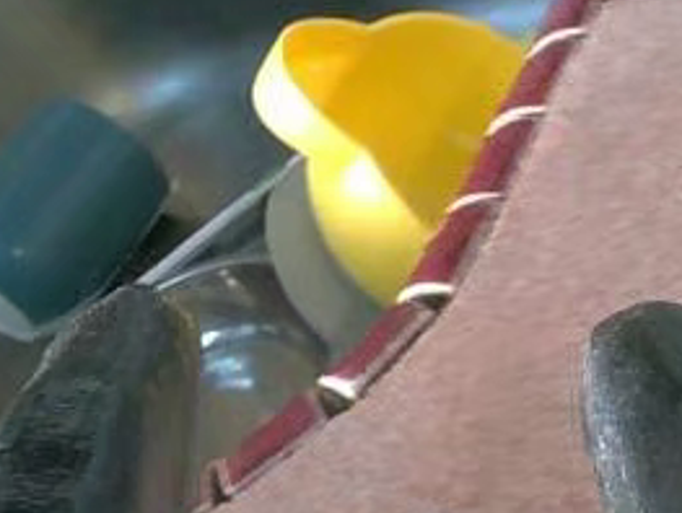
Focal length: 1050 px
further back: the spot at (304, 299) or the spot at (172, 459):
The spot at (304, 299)
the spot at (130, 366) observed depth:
8.8 cm
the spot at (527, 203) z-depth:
15.6 cm
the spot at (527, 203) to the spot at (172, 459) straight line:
8.3 cm
